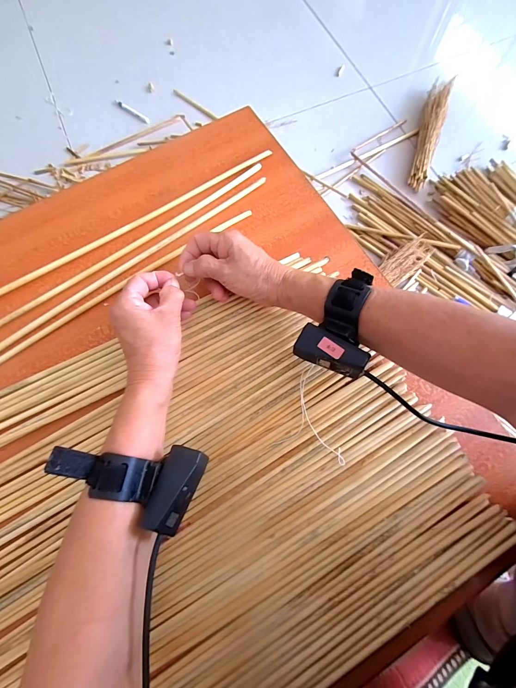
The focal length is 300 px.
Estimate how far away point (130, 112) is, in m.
0.807
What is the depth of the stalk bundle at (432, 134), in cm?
75.3
